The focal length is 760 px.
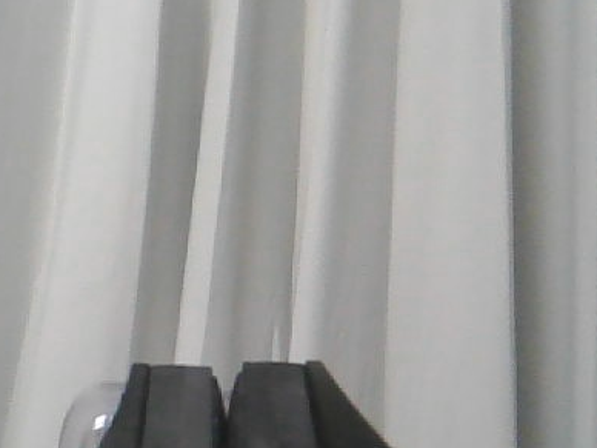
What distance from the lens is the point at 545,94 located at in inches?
34.04

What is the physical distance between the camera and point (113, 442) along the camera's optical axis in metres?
0.09

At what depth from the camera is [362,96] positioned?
85.1 centimetres

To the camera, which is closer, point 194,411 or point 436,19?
point 194,411

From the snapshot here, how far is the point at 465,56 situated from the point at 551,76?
101mm

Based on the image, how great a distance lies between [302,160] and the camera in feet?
2.83

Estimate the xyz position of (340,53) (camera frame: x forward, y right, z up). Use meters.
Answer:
(0.844, 0.047, 0.187)

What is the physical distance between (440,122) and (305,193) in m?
0.17

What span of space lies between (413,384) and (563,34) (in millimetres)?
418

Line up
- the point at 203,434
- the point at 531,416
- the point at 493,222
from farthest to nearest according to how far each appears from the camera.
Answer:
the point at 531,416, the point at 493,222, the point at 203,434

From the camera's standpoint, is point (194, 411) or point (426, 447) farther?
point (426, 447)

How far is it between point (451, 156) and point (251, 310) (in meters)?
0.28

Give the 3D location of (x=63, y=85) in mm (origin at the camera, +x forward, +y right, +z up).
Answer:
(893, -280, 166)

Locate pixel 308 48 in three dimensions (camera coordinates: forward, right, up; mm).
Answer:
(876, 12, 201)

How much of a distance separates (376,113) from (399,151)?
0.163ft

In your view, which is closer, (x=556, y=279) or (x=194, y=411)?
(x=194, y=411)

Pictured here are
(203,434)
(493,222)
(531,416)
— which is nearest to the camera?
(203,434)

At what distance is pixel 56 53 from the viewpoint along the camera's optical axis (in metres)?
0.90

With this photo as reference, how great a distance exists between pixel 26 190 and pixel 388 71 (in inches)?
17.17

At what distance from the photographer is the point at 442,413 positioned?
31.99 inches

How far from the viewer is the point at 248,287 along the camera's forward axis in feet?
2.91

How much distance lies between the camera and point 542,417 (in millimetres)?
860

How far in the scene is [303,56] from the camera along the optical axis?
0.88m
